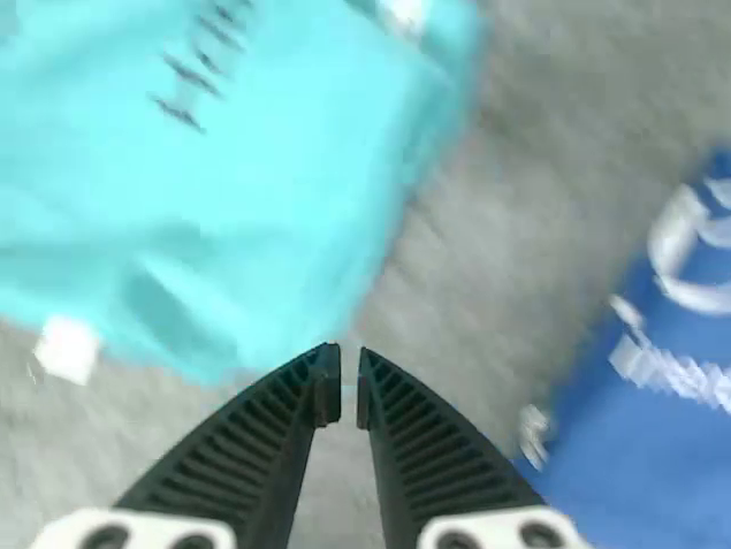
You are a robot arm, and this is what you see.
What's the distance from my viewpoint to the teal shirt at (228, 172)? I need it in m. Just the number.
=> 0.200
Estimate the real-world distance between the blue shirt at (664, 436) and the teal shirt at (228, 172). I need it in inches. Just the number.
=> 8.1
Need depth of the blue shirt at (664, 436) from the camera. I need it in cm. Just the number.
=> 21.1
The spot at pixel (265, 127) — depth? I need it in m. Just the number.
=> 0.194
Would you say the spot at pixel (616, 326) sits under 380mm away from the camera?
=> yep
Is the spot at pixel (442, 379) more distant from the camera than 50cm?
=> nope
